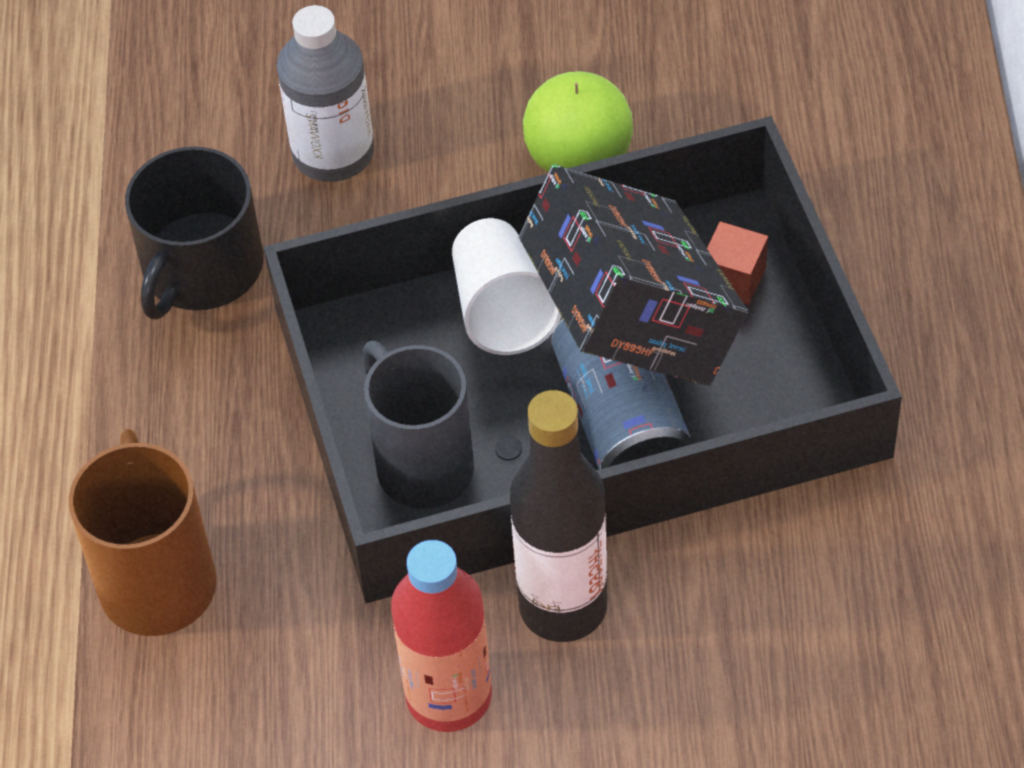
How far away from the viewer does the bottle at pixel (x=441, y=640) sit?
1.66 m
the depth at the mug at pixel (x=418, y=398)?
1.86 m
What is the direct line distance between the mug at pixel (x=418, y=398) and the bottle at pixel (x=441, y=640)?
0.25 m
